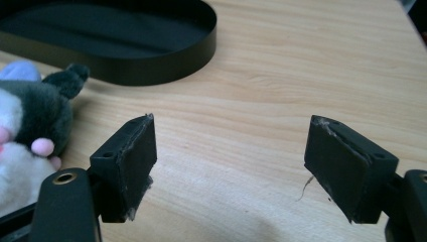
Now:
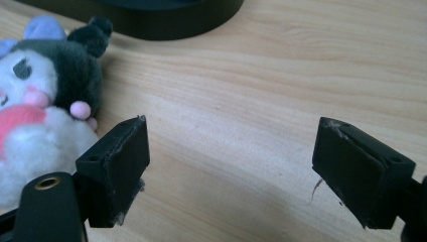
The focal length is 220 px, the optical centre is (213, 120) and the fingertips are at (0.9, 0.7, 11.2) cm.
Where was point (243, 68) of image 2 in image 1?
[212, 110]
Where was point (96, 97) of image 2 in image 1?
[62, 135]
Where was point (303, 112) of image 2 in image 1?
[268, 149]
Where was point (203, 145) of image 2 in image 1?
[170, 183]
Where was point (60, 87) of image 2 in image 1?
[25, 123]
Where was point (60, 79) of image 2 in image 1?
[26, 116]
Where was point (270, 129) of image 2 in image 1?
[236, 166]
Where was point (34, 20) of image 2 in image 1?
[11, 64]
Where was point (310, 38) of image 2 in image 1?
[273, 85]
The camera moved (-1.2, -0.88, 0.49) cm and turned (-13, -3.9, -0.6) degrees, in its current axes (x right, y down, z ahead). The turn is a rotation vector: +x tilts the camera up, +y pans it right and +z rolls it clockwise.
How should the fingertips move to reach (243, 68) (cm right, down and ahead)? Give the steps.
Same point in image 1: (212, 110)
Lens distortion: small
Without the rotation = (212, 110) rotated by (13, 3.9, 0.6) degrees = (228, 59)
Parallax in x = 228 − 243 = -15 px
Pixels from centre = 228 − 213 = 15 px
Depth = (focal length × move right − pixels from centre × move ahead) / parallax = (220 × (-1.2) − 15 × 0.49) / (-15) = (-264 − 7.35) / (-15) = -271.35 / (-15) = 18.1 cm
Right of the camera = (x − centre x) × depth / focal length = (243 − 213) × 18.1 / 220 = 2.5 cm
Down from the camera = (y − centre y) × depth / focal length = (68 − 120) × 18.1 / 220 = -4.3 cm
Offset = (right, down, depth) − fingertips = (2.5, -4.3, 18.1) − (0.9, 0.7, 11.2) = (1.6, -5.0, 6.9) cm
Between the fingers? no
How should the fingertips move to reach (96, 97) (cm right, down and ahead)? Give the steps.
Same point in image 1: (62, 135)
Lens distortion: small
Without the rotation = (62, 135) rotated by (13, 3.9, 0.6) degrees = (82, 84)
Parallax in x = 82 − 96 = -14 px
Pixels from centre = 82 − 213 = -131 px
Depth = (focal length × move right − pixels from centre × move ahead) / parallax = (220 × (-1.2) − (-131) × 0.49) / (-14) = (-264 − (-64.19)) / (-14) = -199.81 / (-14) = 14.3 cm
Right of the camera = (x − centre x) × depth / focal length = (96 − 213) × 14.3 / 220 = -7.6 cm
Down from the camera = (y − centre y) × depth / focal length = (97 − 120) × 14.3 / 220 = -1.5 cm
Offset = (right, down, depth) − fingertips = (-7.6, -1.5, 14.3) − (0.9, 0.7, 11.2) = (-8.5, -2.2, 3.1) cm
Between the fingers? no
